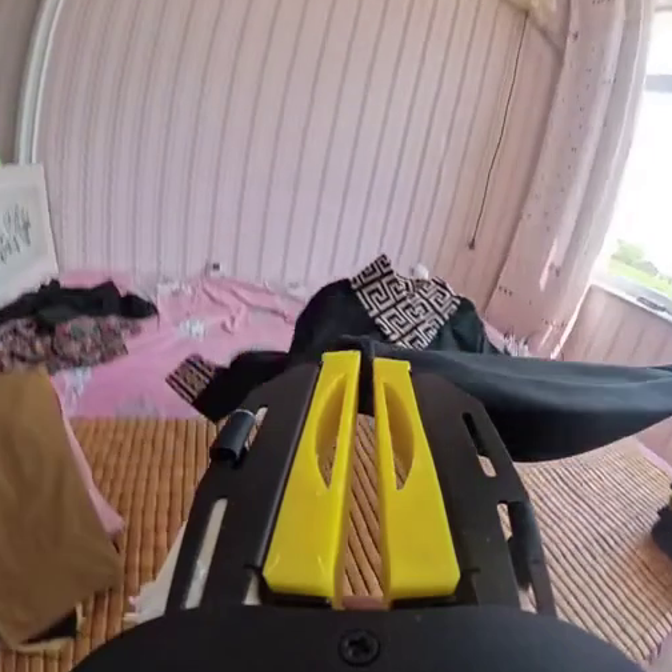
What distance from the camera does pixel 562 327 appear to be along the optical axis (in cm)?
173.1

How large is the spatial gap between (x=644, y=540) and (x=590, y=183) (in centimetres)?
167.8

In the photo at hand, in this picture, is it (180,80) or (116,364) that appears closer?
(116,364)

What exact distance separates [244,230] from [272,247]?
165mm

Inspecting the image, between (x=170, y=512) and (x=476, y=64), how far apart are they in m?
2.35

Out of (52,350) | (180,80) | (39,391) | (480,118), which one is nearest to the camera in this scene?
(39,391)

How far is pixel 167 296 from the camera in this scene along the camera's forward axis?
1515 millimetres

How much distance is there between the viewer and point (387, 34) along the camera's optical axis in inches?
60.18

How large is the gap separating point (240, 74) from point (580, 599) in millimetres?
2201

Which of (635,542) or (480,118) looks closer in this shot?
(635,542)

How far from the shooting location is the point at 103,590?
0.44 m

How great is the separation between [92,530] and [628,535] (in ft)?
3.74

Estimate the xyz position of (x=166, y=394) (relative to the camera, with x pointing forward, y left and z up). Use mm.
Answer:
(935, 451, -148)

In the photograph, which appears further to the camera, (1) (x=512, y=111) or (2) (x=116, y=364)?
(1) (x=512, y=111)

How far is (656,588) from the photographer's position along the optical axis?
52.0 cm

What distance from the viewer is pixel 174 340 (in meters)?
1.21

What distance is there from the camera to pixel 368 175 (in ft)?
5.96

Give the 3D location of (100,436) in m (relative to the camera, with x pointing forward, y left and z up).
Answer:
(0.748, 0.540, -0.220)

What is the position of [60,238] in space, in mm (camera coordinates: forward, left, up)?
(1570, 1380, 495)

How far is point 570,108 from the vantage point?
167.0 cm

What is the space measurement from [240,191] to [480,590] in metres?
1.89

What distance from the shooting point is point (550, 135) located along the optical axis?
71.79 inches

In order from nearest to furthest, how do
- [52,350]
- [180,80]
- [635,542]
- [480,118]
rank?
[635,542]
[52,350]
[180,80]
[480,118]
